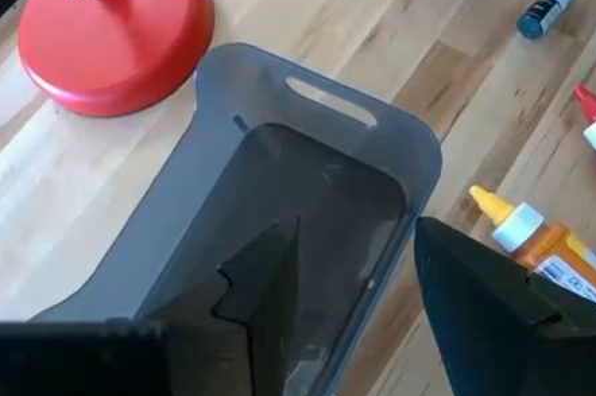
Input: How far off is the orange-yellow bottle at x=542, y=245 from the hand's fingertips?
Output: 6.4 in
